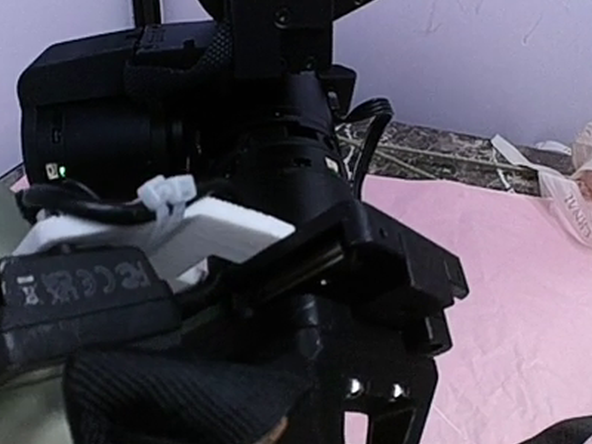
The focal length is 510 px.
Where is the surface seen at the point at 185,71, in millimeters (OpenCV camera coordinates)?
(-39, -54, 173)

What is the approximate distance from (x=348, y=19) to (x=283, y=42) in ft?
1.64

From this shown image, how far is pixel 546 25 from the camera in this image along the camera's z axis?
53.2cm

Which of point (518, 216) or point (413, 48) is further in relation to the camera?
point (413, 48)

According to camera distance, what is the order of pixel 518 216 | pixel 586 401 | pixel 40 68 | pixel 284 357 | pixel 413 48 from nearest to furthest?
1. pixel 284 357
2. pixel 40 68
3. pixel 586 401
4. pixel 518 216
5. pixel 413 48

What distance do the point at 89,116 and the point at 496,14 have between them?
1.752 feet

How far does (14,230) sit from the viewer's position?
0.25 metres

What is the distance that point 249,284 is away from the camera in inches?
5.55

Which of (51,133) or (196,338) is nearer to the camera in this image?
(196,338)

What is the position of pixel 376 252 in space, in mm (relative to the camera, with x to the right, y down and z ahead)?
(20, 8, 126)

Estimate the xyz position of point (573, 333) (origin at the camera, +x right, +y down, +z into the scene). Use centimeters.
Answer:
(18.6, 7.4, 30.0)

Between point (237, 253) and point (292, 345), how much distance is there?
0.100ft

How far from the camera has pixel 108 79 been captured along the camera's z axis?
0.17 meters

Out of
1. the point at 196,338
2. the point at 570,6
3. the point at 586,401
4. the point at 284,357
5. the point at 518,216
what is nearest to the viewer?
the point at 284,357

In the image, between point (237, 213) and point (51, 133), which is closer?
point (237, 213)

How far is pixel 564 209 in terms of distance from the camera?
1.281 ft

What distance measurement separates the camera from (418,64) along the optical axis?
61.4cm

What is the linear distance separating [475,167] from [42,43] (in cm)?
50.3

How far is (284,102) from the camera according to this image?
0.18 metres

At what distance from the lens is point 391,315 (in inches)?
5.64

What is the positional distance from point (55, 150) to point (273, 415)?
152 millimetres

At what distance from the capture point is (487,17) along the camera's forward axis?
55.2 cm

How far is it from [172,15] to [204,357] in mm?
676
